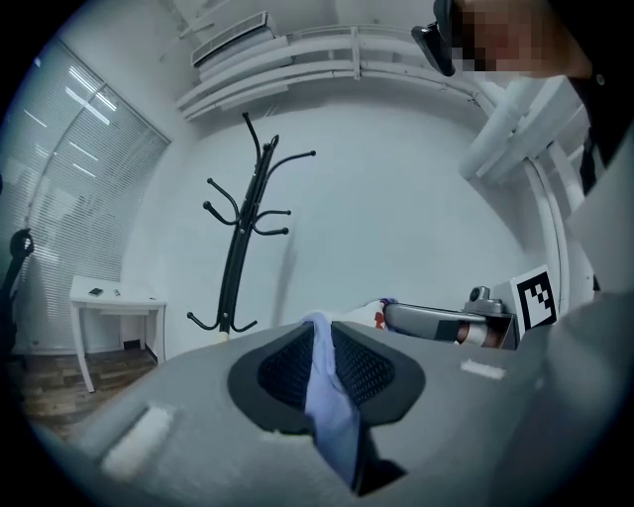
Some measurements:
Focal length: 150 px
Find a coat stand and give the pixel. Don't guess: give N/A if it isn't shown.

[242, 248]

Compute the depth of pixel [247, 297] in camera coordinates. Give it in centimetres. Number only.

76.7

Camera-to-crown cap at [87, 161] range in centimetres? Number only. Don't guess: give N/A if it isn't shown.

N/A

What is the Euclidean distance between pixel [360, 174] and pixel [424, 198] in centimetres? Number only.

38.9

